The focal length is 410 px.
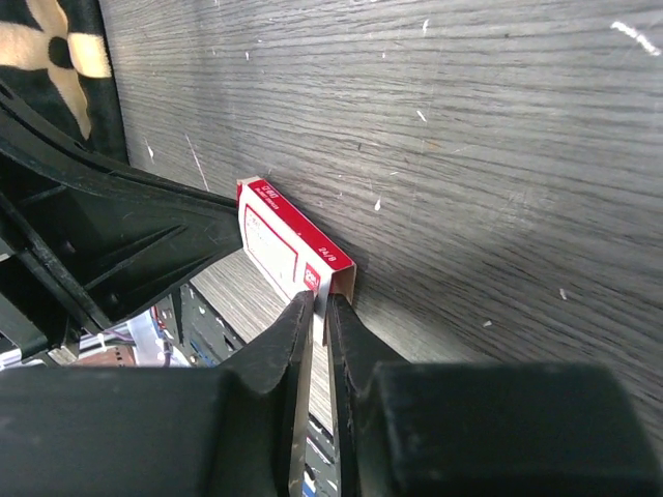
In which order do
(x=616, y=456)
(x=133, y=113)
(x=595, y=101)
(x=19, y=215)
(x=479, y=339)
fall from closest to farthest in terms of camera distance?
(x=616, y=456) → (x=595, y=101) → (x=479, y=339) → (x=19, y=215) → (x=133, y=113)

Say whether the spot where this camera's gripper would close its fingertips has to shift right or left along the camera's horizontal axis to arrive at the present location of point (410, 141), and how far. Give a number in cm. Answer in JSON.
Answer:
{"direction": "right", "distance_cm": 2.6}

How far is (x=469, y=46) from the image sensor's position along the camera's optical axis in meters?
0.094

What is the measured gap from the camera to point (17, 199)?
0.141 meters

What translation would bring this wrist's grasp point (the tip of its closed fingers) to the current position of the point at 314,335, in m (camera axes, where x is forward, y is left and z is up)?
(0.014, 0.002, -0.015)

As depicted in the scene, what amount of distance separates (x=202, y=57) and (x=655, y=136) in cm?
20.3

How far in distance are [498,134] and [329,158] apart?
0.217 feet

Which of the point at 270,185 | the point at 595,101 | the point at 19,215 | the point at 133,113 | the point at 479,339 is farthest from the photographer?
the point at 133,113

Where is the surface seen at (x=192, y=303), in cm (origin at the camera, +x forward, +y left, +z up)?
(35.4, 11.7, -4.4)

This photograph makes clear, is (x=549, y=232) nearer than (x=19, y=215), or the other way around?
(x=549, y=232)

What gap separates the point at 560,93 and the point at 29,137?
165mm

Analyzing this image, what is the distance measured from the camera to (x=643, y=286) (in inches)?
3.09

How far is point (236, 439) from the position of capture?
46 millimetres

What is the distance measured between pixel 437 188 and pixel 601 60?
4.6 cm

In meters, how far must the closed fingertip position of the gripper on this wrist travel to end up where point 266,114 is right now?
0.084

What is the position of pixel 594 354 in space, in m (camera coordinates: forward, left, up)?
(0.090, -0.060, -0.023)

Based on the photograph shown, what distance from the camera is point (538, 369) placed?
3.4 cm

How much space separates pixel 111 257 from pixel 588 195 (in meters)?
0.171

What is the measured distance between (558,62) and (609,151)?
0.020m

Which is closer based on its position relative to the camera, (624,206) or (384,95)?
(624,206)

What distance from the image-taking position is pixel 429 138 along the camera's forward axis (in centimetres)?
11.0

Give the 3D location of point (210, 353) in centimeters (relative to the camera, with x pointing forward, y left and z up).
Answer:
(34.9, 9.9, -8.6)

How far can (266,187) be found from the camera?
0.585 feet

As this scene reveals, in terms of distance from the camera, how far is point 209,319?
0.324 metres

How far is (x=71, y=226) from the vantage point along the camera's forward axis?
160 mm

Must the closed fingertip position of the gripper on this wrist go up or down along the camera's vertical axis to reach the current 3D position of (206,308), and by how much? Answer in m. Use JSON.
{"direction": "down", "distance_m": 0.026}
